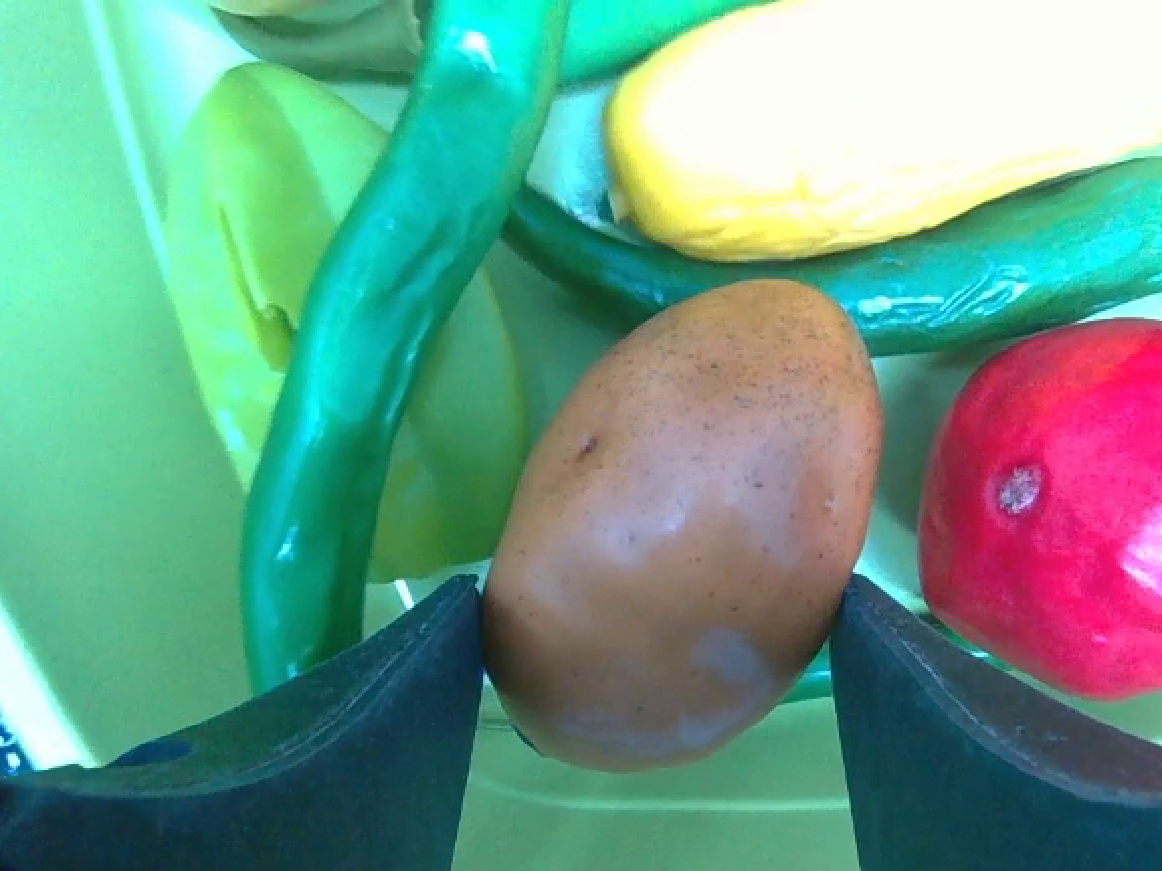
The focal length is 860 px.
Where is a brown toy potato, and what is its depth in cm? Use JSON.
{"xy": [691, 519], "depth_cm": 11.8}
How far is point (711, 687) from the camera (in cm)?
12.4
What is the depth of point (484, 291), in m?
0.151
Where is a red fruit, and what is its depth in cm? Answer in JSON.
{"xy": [1127, 505], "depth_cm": 14.0}
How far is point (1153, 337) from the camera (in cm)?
15.4
